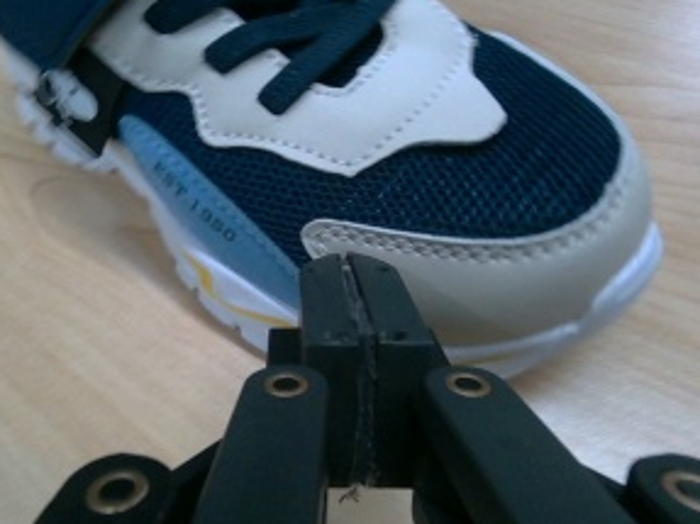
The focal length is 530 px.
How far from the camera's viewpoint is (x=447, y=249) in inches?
4.04

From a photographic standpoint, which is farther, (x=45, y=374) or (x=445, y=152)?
(x=45, y=374)

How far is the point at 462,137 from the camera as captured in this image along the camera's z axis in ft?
0.383

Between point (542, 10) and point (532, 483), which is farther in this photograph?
point (542, 10)

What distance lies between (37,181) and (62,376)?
8.0 cm

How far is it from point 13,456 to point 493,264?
0.129m

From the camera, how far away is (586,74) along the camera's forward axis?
0.593 ft

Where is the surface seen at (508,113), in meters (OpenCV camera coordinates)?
(0.035, -0.033, 0.121)

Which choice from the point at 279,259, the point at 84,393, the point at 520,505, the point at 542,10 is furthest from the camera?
the point at 542,10

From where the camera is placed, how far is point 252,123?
122 mm

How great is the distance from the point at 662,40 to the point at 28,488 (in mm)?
234

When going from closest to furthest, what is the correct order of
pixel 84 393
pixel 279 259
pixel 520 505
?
pixel 520 505 → pixel 279 259 → pixel 84 393

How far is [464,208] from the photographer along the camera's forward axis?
112 mm

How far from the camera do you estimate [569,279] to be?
11.1 cm

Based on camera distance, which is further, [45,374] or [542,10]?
[542,10]

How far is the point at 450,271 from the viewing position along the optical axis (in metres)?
0.097

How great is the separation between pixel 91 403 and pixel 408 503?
85mm

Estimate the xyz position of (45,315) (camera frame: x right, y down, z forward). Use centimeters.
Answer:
(-9.2, 1.6, 15.2)

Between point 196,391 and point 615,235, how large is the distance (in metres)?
0.104

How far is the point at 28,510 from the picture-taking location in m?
0.123

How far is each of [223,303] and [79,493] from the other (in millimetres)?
86

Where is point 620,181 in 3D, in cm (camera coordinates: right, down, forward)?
(5.5, -1.7, 11.5)

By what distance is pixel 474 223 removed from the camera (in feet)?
0.364
